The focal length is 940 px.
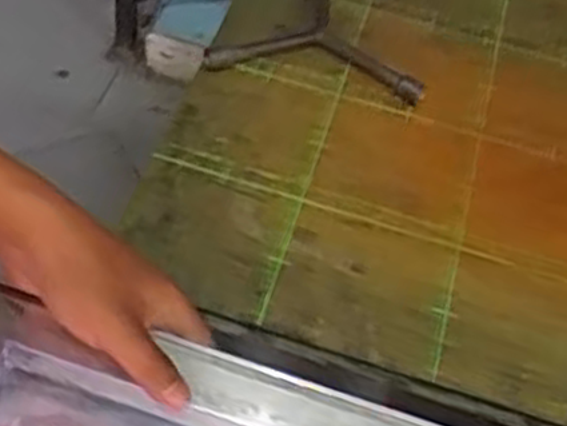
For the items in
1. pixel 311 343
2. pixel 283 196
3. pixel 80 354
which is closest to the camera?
pixel 80 354

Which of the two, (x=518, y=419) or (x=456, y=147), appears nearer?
(x=518, y=419)

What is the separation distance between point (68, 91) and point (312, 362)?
146.7 centimetres

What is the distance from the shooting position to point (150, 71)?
1.850m

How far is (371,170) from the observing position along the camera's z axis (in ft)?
2.052

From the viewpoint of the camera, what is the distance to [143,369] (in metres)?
0.476

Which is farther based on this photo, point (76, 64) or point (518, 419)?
point (76, 64)

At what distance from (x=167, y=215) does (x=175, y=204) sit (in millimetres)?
13

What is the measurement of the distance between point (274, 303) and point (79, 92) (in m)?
1.432

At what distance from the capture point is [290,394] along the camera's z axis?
49.4 centimetres

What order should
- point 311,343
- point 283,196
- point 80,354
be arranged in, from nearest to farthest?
point 80,354 < point 311,343 < point 283,196

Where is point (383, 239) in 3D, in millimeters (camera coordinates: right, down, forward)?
(62, 16, 594)

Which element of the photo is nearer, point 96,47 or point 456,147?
point 456,147

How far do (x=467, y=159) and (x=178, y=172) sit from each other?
19.9 cm

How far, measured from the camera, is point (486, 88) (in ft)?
2.261

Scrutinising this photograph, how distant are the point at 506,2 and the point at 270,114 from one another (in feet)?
0.714

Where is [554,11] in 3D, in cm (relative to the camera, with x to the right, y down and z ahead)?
(21.0, -15.7, 73.3)

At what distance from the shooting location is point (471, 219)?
0.613 m

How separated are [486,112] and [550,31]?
10.3 centimetres

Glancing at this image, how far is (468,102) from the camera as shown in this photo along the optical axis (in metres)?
0.676

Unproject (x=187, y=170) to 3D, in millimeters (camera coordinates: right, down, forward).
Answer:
(-62, -28, 604)

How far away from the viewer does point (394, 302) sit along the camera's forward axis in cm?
56.4

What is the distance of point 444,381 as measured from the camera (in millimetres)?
539
